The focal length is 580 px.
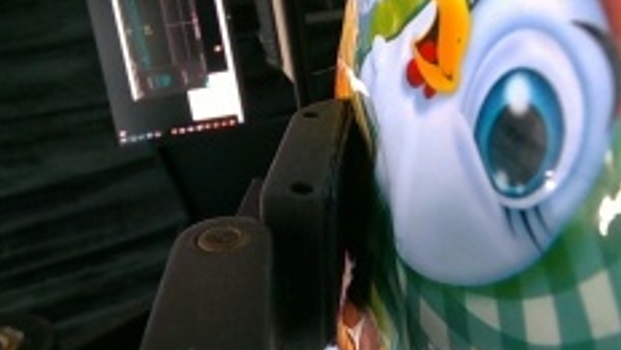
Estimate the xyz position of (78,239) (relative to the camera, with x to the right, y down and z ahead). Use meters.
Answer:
(-0.824, 0.230, 2.263)

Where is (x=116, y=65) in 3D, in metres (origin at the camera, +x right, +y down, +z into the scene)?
(-0.553, -0.322, 1.775)

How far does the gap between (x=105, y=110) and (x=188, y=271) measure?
2.233 meters

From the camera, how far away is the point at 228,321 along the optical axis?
7.0 centimetres

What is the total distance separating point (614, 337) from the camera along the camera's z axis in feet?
0.167

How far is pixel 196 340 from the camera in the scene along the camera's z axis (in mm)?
67

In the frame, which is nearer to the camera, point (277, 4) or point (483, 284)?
point (483, 284)

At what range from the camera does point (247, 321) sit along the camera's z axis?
70mm

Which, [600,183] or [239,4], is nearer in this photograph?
[600,183]

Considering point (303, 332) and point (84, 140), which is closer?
point (303, 332)

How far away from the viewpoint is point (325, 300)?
0.317ft

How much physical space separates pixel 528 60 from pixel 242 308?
1.73 inches

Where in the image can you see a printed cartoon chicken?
[517,126]

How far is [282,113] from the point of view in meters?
1.937

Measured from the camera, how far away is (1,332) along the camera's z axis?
7.4 centimetres

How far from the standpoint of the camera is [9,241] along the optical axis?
2247mm

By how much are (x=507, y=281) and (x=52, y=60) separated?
7.554 ft
